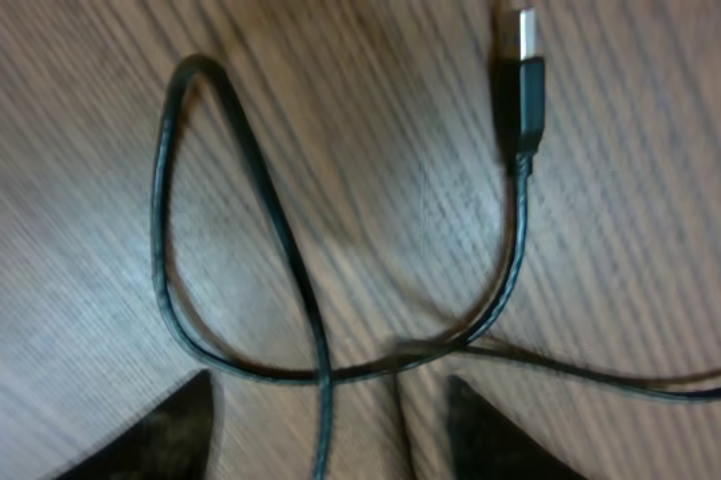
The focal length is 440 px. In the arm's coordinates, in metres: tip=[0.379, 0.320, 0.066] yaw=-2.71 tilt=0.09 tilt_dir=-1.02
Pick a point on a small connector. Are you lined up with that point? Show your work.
Small connector: pixel (518, 62)
Going straight down, the gripper lands at: (335, 262)
Offset right in the picture: about 0.051 m
Offset up in the picture: about 0.070 m
Picture right, in the arm's axes = (cos(yaw), sin(yaw)) = (cos(-2.71), sin(-2.71)) = (-0.908, -0.418)
Picture up, in the arm's axes = (-sin(yaw), cos(yaw)) = (0.418, -0.908)
Move = offset right * picture right + offset up * picture up = 0.051 * (-0.908, -0.418) + 0.070 * (0.418, -0.908) = (-0.017, -0.085) m
New position = tip + move = (0.379, 0.320) + (-0.017, -0.085) = (0.362, 0.235) m
Distance to move = sqrt((-0.017)^2 + (-0.085)^2) = 0.087 m
Lined up (within 0.02 m)? 0.087 >= 0.02, so no
